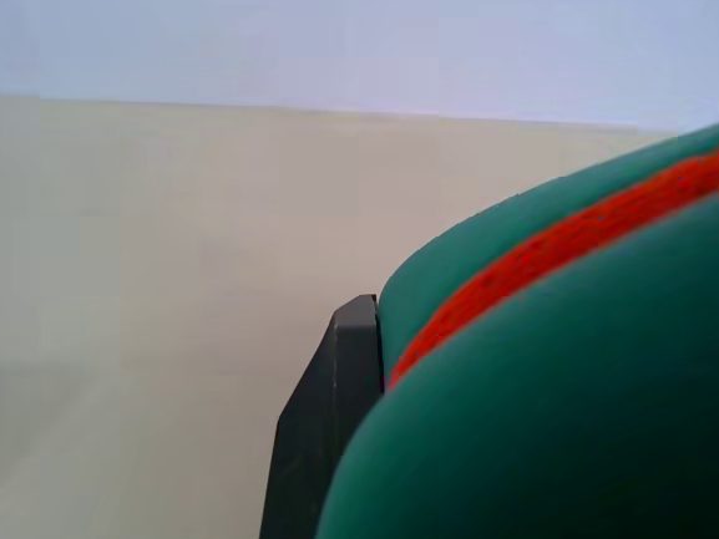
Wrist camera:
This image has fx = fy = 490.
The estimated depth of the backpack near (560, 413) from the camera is 6.3 centimetres.
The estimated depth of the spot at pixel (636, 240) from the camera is 8.2 centimetres.
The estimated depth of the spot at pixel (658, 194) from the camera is 9.4 centimetres.
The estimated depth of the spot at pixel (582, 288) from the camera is 7.6 centimetres.
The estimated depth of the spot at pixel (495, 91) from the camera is 51.6 centimetres.
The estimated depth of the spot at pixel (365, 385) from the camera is 7.4 centimetres.
